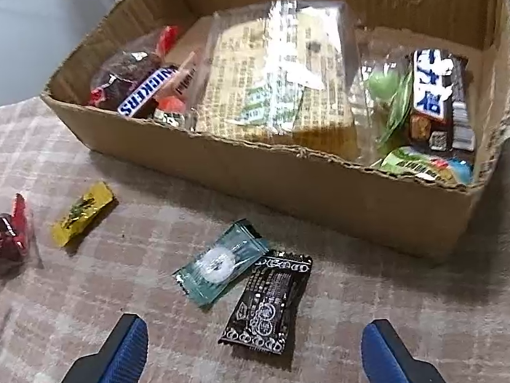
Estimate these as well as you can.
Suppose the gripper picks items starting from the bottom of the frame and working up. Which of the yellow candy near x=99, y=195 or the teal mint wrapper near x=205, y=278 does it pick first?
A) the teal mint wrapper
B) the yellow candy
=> A
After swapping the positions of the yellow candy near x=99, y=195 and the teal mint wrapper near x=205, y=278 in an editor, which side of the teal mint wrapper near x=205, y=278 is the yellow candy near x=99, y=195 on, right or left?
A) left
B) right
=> B
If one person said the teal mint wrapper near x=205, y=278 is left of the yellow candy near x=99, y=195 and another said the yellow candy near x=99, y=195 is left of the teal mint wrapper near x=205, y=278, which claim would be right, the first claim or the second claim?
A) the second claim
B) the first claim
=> A
